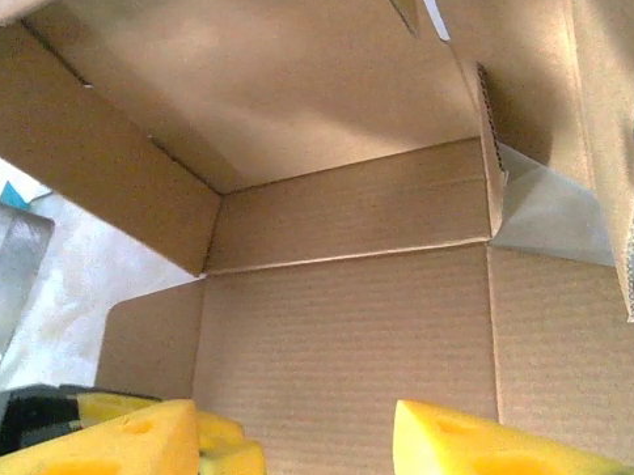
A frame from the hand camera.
1. Which way must you shift to be aligned with the brown cardboard box near (233,83): left or right?
left
2. Along the gripper's forward direction, how far do the fingertips have left to the brown cardboard box near (233,83) (centimetres)?
15.0 centimeters.
3. Up or down, and how much, to bring the fingers in line with the brown cardboard box near (233,83) in the wrist camera picture (centimetres)?
Around 3.5 centimeters up, I think.
